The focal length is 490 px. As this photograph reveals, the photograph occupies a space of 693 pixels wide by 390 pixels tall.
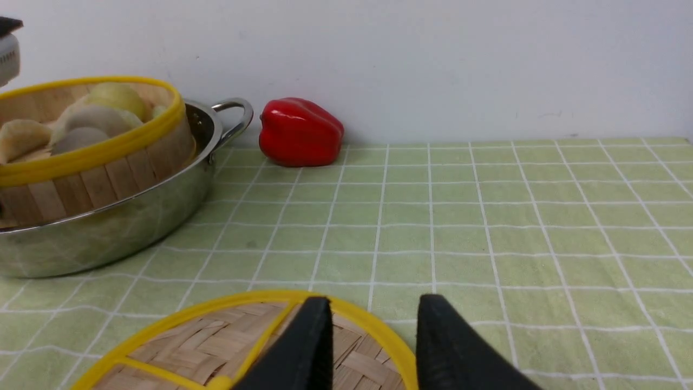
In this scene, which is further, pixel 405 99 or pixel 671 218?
pixel 405 99

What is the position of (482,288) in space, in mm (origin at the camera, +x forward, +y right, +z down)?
(322, 89, 58)

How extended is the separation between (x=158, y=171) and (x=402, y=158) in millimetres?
234

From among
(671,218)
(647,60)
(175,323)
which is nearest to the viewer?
(175,323)

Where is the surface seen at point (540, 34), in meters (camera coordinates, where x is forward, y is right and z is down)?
(0.448, 0.176, -0.150)

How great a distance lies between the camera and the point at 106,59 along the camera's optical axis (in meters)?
0.513

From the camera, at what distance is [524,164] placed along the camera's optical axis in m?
0.460

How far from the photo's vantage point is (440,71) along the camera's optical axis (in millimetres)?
479

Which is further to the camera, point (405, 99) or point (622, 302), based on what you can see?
point (405, 99)

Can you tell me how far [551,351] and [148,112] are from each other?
0.371 meters

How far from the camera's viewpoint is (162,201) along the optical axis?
0.370m

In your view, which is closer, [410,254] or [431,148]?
[410,254]

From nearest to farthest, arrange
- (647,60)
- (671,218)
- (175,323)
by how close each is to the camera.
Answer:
1. (175,323)
2. (671,218)
3. (647,60)

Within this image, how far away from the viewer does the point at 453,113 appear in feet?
1.643

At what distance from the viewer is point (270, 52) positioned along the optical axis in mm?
487

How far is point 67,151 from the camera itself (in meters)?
0.326

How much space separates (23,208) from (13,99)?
0.472ft

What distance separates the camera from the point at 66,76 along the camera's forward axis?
52.8 centimetres

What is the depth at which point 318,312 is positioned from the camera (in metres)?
0.106

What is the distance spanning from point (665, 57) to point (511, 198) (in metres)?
0.200

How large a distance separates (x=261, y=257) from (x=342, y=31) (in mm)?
234

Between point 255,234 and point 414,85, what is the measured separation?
0.221 m

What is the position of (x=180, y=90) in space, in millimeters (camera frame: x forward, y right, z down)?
(523, -176, -116)
